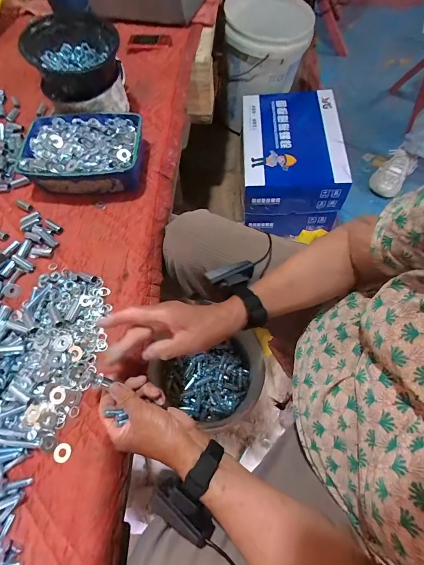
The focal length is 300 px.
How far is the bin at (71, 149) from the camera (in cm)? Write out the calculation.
Endpoints: (17, 158), (143, 158)
True size ≈ 22.8 cm
Size in the image = 143 - 17 = 126 px
Depth = focal length * true size / size in the image = 300 * 22.8 / 126 = 54.3 cm
